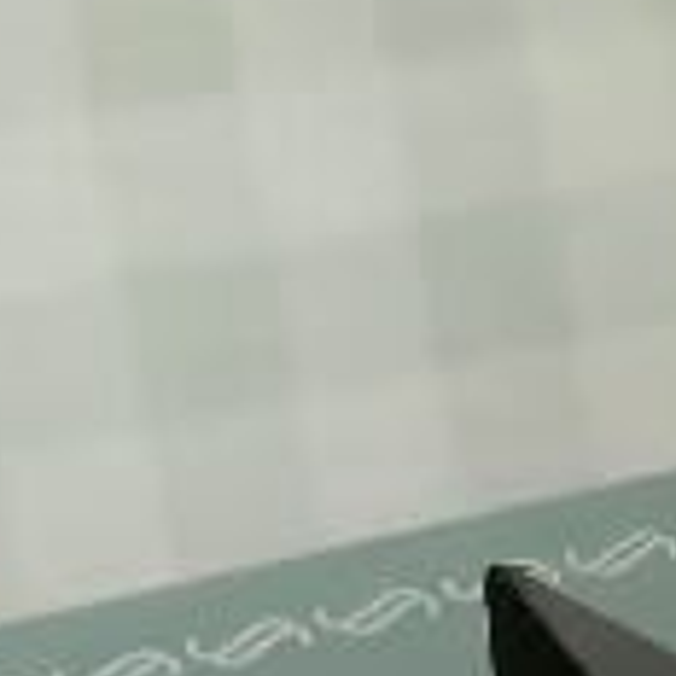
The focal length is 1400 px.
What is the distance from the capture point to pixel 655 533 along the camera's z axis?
376 mm

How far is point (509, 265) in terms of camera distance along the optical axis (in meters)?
0.368

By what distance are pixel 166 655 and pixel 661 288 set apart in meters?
0.161

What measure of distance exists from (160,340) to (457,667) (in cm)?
11.4

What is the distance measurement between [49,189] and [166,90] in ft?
0.125

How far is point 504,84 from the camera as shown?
36.9 cm

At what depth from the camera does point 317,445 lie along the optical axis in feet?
1.165

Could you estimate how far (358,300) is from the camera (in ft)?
1.176

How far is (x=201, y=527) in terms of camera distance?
0.347m

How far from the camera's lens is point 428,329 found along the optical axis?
0.363 m

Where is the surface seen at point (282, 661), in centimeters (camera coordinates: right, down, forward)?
(-1.4, 8.2, 35.1)

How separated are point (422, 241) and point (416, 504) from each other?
67mm

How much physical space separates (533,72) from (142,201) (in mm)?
108

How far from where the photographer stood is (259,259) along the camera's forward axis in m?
0.352

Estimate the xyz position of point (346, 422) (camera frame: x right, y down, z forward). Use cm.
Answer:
(0.2, 2.2, 35.7)

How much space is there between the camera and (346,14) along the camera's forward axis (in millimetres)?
359

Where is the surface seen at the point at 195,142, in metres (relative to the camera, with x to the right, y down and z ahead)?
(-0.036, -0.049, 0.349)

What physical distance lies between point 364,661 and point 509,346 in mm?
89
